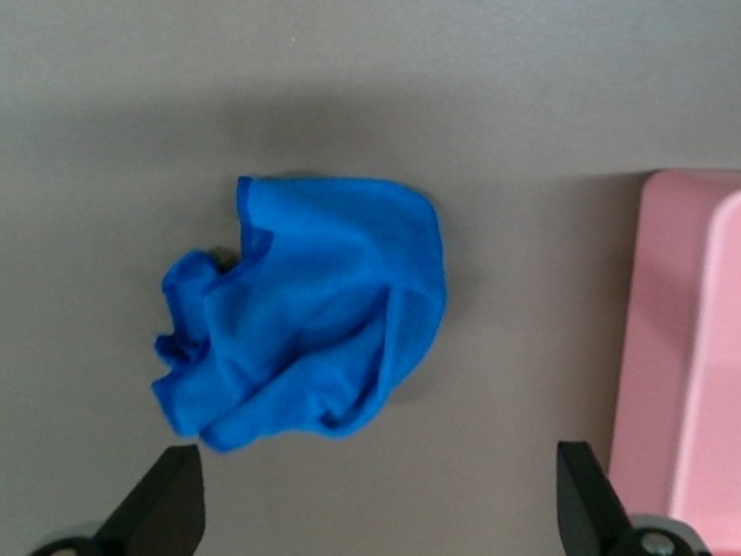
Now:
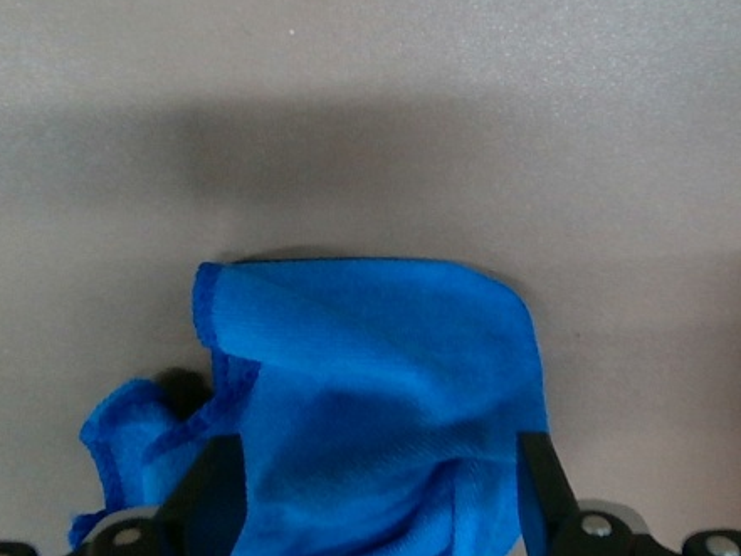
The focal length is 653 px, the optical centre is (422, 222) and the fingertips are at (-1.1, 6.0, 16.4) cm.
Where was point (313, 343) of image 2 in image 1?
[305, 220]
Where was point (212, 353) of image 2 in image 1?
[242, 231]
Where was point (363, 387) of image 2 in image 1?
[333, 245]
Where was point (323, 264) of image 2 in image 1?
[311, 181]
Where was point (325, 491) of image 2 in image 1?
[311, 306]
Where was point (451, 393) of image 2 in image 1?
[383, 250]
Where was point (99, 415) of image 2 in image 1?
[176, 269]
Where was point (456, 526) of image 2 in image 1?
[386, 325]
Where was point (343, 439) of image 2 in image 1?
[321, 278]
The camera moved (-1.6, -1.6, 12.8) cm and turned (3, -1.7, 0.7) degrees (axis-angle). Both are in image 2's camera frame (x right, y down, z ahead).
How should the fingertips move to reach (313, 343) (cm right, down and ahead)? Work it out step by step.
Match in image 1: (305, 220)
Lens distortion: small
Without the rotation = (305, 220) rotated by (-3, 1.7, -0.7) degrees = (325, 255)
Disparity in y = 255 - 343 = -88 px
Pixels from centre = 255 - 222 = 33 px
Depth = (focal length · move down - pixels from centre · move ahead) / disparity = (653 · (-1.6) - 33 · 12.8) / (-88) = (-1044.8 - 422.4) / (-88) = -1467.2 / (-88) = 16.7 cm
Right of the camera = (x - centre x) · depth / focal length = (313 - 422) · 16.7 / 653 = -2.8 cm
Down from the camera = (y - centre y) · depth / focal length = (343 - 222) · 16.7 / 653 = 3.1 cm
Offset = (right, down, depth) - fingertips = (-2.8, 3.1, 16.7) - (-1.1, 6.0, 16.4) = (-1.7, -2.9, 0.3) cm
Is that point where the fingertips would close? no
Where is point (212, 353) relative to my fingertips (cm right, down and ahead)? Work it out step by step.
Match in image 1: (242, 231)
Lens distortion: small
Without the rotation = (242, 231) rotated by (-3, 1.7, -0.7) degrees = (263, 267)
Disparity in y = 267 - 353 = -86 px
Pixels from centre = 267 - 222 = 45 px
Depth = (focal length · move down - pixels from centre · move ahead) / disparity = (653 · (-1.6) - 45 · 12.8) / (-86) = (-1044.8 - 576) / (-86) = -1620.8 / (-86) = 18.8 cm
Right of the camera = (x - centre x) · depth / focal length = (212 - 422) · 18.8 / 653 = -6.0 cm
Down from the camera = (y - centre y) · depth / focal length = (353 - 222) · 18.8 / 653 = 3.8 cm
Offset = (right, down, depth) - fingertips = (-6.0, 3.8, 18.8) - (-1.1, 6.0, 16.4) = (-4.9, -2.2, 2.4) cm
Is that point where the fingertips would close? no
